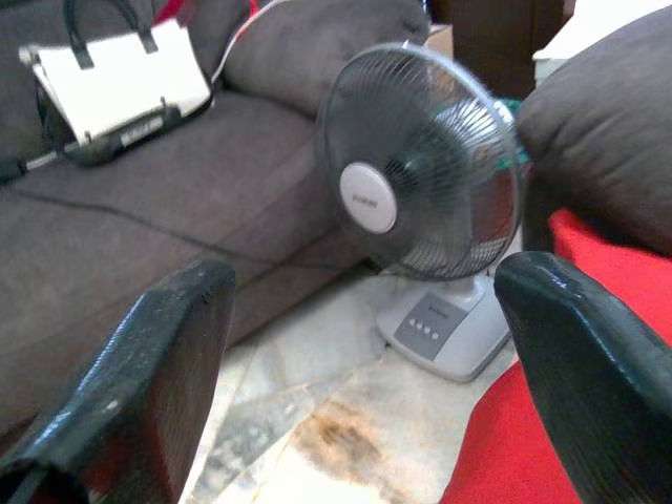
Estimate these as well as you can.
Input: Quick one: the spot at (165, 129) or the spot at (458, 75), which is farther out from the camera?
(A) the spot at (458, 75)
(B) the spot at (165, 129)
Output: B
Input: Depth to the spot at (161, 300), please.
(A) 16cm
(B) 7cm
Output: B
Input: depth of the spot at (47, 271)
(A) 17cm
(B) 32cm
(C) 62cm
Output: C
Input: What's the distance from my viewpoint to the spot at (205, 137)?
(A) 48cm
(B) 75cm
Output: B
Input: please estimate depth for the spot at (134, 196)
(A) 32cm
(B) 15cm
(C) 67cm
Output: C
